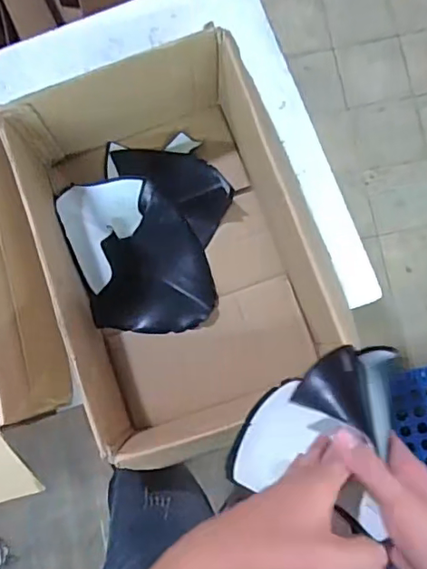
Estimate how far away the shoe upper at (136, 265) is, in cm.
80.9
